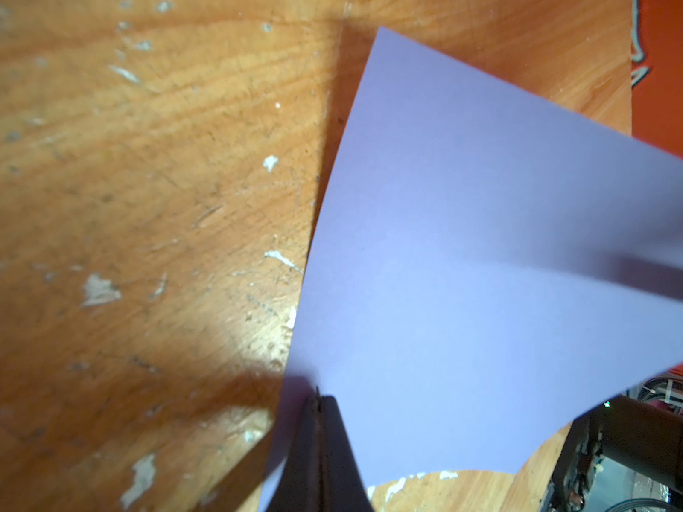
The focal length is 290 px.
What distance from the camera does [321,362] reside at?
0.322 ft

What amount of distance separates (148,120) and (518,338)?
6.24 inches

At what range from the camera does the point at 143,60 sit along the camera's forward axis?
0.060m

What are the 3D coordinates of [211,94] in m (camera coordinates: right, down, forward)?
(-0.033, -0.039, 0.070)

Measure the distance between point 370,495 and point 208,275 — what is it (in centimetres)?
11.0

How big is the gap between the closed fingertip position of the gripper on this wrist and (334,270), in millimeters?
44

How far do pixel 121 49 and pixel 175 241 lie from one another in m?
0.041

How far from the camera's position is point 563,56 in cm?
22.2

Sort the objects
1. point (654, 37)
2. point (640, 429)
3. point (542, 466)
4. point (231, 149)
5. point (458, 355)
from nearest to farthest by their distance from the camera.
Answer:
point (231, 149)
point (458, 355)
point (542, 466)
point (640, 429)
point (654, 37)

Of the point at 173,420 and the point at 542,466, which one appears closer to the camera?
the point at 173,420

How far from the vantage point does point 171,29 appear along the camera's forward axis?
63 mm

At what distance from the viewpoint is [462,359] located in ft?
0.419

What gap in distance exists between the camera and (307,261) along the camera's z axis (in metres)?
0.092

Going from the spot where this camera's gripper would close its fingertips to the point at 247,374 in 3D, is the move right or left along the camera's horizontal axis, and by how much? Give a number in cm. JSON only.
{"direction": "left", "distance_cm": 2.0}

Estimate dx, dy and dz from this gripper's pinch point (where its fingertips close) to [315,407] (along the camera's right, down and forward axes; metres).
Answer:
(0.000, -0.005, -0.009)

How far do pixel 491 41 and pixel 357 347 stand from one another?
0.161 meters

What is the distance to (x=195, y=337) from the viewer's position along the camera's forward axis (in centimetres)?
7.2

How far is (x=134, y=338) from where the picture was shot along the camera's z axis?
64 millimetres

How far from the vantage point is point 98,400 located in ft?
0.198

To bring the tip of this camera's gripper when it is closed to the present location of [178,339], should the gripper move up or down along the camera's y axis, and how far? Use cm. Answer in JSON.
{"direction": "up", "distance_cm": 2.8}

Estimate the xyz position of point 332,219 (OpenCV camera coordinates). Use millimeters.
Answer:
(-3, -11, 95)

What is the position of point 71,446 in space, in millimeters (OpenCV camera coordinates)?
(-58, 38, 58)

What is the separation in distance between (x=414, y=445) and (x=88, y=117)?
156 millimetres

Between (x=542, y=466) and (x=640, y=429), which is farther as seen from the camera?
(x=640, y=429)

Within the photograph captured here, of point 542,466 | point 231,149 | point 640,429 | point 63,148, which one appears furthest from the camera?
point 640,429

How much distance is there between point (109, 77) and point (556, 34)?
0.896 feet

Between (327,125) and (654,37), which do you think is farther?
(654,37)
